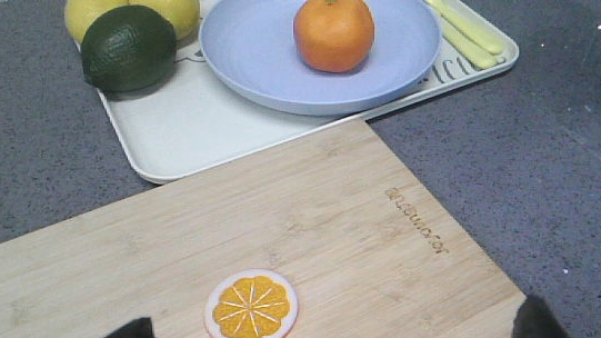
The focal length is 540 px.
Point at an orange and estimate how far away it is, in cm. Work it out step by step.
Location: (334, 30)
Opposite edges: (294, 36), (373, 36)
Size in the image = 373 - 294 = 79 px
Real size ≈ 7.1 cm
Distance = focal length · real size / size in the image = 540 · 7.1 / 79 = 48.5 cm
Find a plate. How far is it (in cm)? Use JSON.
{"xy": [248, 49], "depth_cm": 54.7}
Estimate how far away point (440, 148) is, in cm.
45.7
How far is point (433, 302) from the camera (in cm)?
34.6
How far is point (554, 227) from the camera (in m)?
0.401
